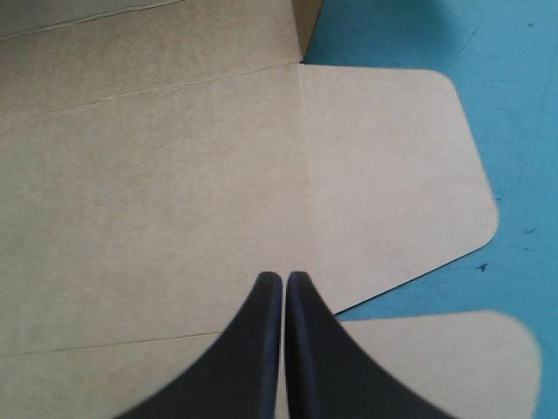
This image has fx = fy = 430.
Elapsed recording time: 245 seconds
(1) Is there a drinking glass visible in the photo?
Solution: No, there is no drinking glass visible.
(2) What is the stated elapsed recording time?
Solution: 245 seconds
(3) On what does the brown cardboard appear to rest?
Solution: On a blue surface.
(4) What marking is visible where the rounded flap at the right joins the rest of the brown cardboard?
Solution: A straight crease line runs along the join.
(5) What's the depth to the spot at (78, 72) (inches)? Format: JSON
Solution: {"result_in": 13.4}
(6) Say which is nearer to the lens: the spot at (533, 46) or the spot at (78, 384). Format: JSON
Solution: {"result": "spot at (78, 384)"}
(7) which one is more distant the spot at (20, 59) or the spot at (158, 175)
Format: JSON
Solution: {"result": "spot at (20, 59)"}
